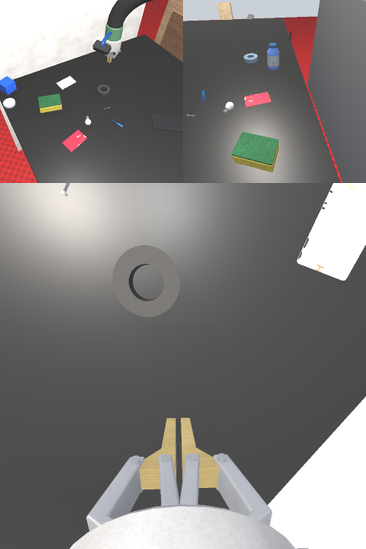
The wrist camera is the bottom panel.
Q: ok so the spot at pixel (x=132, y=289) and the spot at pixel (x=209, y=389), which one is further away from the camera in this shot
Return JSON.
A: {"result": "spot at pixel (x=209, y=389)"}
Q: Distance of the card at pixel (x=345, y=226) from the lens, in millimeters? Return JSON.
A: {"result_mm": 208}
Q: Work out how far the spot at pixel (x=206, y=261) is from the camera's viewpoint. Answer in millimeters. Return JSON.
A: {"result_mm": 218}
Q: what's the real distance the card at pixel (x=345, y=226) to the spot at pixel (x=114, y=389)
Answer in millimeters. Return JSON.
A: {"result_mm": 283}
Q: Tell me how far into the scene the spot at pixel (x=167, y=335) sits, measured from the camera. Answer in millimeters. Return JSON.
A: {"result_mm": 245}
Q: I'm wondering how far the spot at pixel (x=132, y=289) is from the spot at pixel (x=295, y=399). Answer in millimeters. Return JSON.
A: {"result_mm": 224}
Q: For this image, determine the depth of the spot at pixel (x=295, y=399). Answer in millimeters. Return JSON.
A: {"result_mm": 276}
